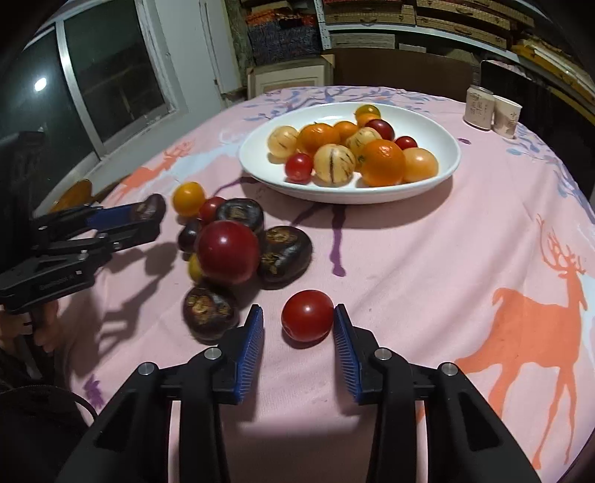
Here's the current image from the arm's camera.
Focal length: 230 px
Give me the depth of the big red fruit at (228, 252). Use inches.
4.8 inches
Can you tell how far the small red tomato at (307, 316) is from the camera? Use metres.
0.114 metres
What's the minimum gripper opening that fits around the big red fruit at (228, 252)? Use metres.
0.040 metres
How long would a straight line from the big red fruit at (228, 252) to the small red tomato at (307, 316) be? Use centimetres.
5.5 centimetres
